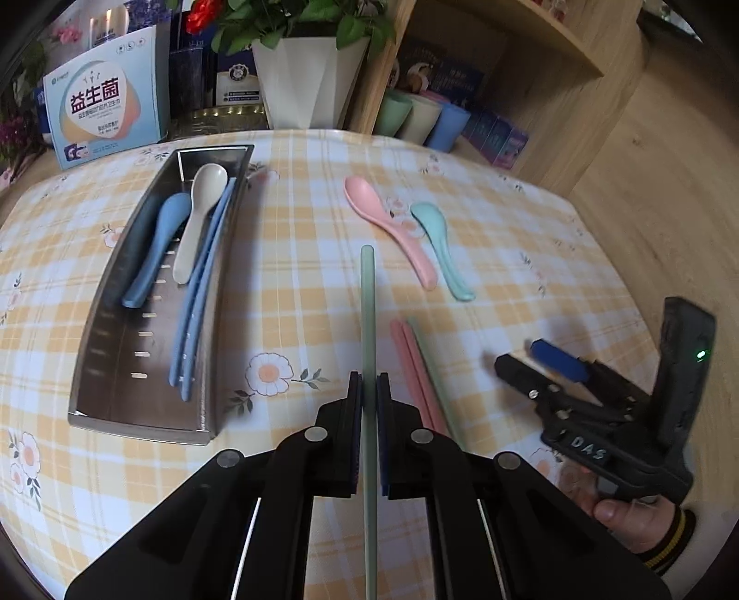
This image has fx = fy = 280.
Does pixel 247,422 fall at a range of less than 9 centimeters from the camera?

no

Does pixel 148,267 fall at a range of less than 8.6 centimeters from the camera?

no

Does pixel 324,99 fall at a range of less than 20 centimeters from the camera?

no

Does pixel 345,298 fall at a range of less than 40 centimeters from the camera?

yes

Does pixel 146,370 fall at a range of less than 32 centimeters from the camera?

yes

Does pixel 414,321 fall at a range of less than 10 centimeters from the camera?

no

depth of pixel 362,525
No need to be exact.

~13 centimeters

